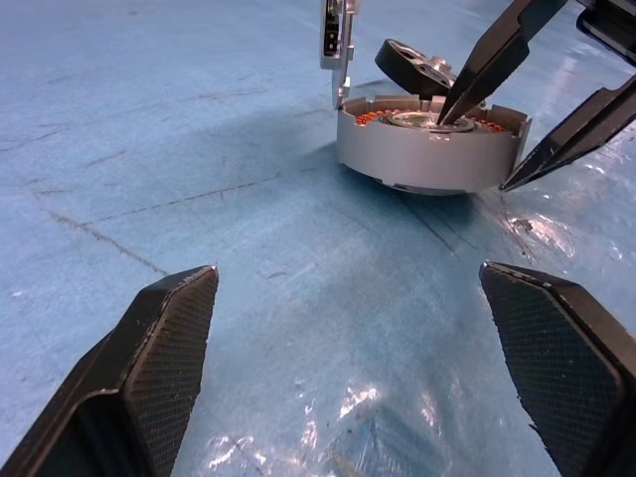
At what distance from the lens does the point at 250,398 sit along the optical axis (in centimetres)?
11.8

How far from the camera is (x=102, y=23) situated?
304 millimetres

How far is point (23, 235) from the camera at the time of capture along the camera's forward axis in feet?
0.479

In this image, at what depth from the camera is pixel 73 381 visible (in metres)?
0.060

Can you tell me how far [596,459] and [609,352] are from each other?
0.058 feet

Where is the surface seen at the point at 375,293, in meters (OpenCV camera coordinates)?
(0.022, 0.020, 0.154)

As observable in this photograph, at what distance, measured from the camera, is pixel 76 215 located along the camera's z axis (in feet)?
0.515

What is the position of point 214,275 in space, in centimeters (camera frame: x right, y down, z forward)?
(-2.7, 0.8, 10.2)

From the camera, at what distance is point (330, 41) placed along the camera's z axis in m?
0.165

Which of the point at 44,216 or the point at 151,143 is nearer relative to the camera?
the point at 44,216

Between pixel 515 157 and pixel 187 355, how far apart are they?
165 mm

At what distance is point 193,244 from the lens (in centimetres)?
15.6

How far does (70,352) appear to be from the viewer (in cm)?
11.9

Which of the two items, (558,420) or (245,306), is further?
(245,306)

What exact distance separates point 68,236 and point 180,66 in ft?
0.560

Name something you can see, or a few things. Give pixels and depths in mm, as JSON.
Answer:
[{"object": "spoked rotor", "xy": [416, 68], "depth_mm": 245}]

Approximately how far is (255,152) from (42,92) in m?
0.128

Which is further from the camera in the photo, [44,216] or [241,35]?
[241,35]
